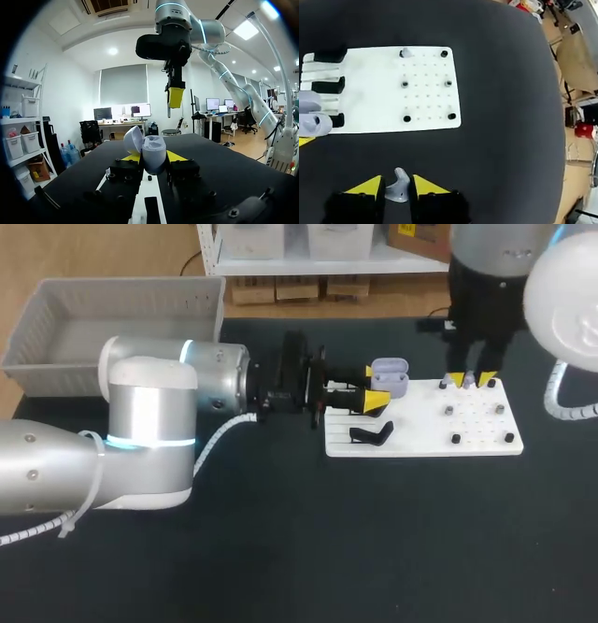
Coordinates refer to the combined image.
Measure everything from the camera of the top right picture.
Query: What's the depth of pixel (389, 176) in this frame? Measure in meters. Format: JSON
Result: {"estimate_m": 0.274}
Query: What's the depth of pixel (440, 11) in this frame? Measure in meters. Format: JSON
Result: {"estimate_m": 0.354}
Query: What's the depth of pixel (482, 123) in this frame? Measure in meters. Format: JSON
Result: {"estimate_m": 0.345}
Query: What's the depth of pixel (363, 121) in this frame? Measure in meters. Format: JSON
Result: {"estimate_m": 0.265}
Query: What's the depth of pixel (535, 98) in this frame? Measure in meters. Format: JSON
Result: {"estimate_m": 0.412}
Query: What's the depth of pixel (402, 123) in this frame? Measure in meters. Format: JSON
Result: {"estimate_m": 0.286}
